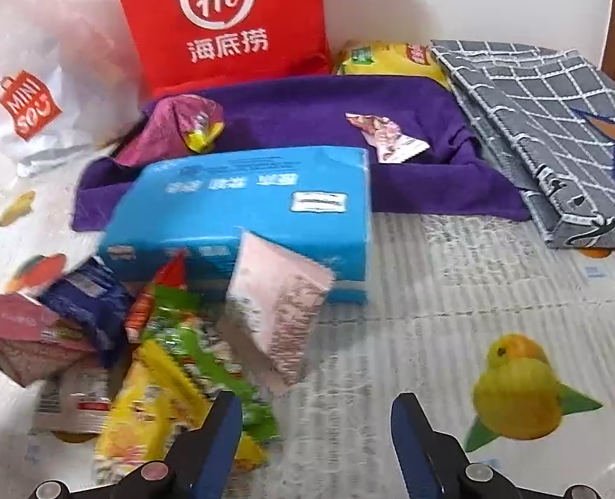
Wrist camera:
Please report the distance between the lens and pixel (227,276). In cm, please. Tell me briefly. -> I'd estimate 19.7 centimetres.
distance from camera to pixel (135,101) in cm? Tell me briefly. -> Depth: 43.5 centimetres.
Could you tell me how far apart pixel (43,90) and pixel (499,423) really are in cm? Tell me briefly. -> Roughly 55.6 centimetres in a straight line.
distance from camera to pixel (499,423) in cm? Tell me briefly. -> 14.6 centimetres, roughly.
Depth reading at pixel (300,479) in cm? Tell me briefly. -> It's about 14.0 centimetres away.
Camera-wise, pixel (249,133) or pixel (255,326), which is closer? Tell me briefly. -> Pixel (255,326) is in front.
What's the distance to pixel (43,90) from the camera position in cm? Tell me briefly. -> About 35.0 centimetres.
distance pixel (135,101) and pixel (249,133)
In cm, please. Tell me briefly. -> It comes to 19.7 centimetres.
